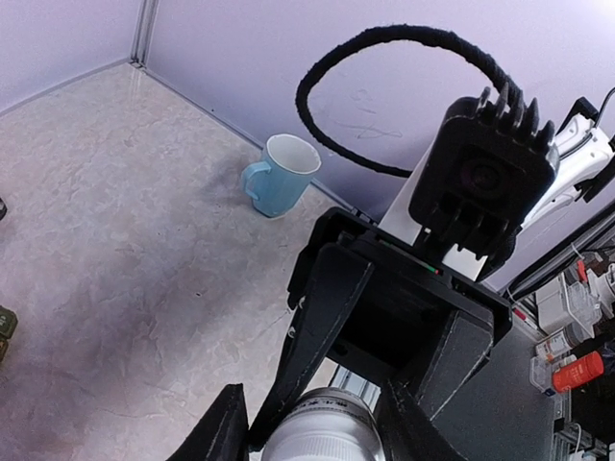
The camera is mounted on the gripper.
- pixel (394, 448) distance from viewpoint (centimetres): 7.5
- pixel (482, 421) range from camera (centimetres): 44.2
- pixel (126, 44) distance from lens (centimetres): 63.2
